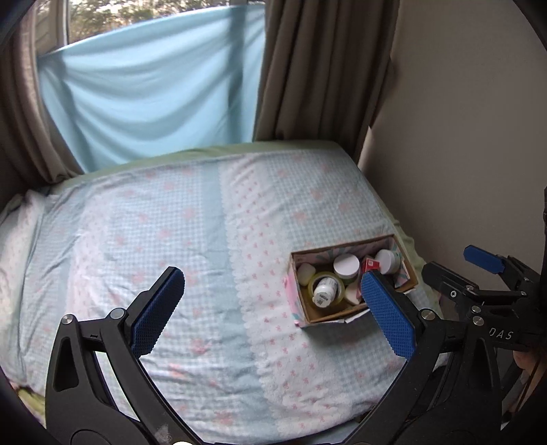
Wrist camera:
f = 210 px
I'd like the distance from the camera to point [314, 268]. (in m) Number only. 0.523
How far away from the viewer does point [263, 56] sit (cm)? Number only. 65.8
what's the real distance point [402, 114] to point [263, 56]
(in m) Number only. 0.613
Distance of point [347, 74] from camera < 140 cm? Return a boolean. True
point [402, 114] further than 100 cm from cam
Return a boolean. False
